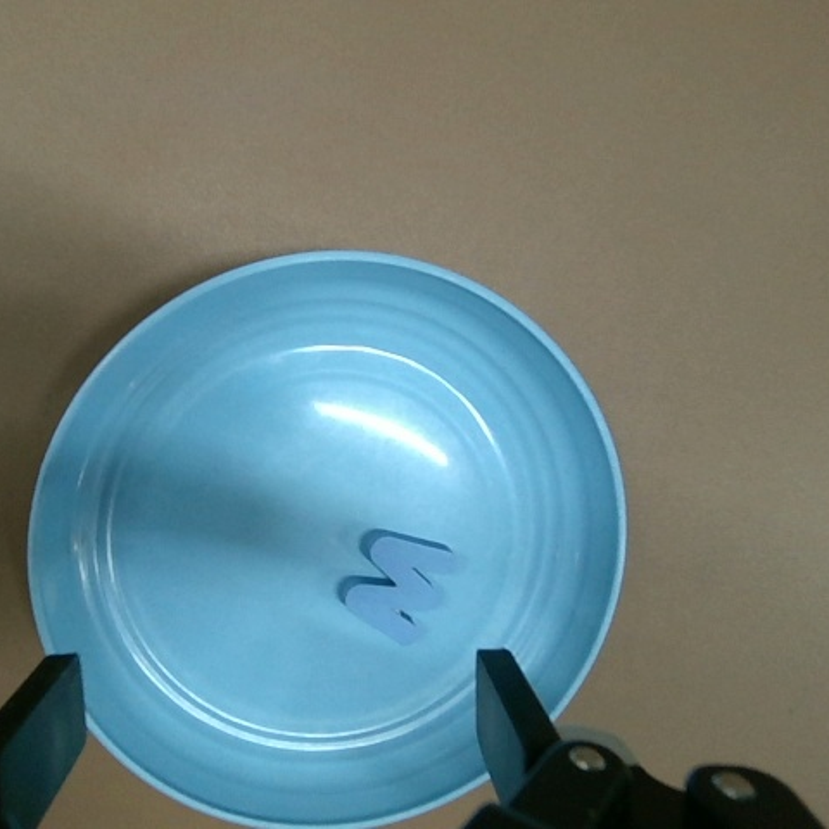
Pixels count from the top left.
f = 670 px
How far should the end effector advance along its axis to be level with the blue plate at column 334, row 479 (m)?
Looks like 0.073 m.
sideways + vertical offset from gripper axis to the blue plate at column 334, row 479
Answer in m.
You'd move 0.015 m right and 0.030 m up.
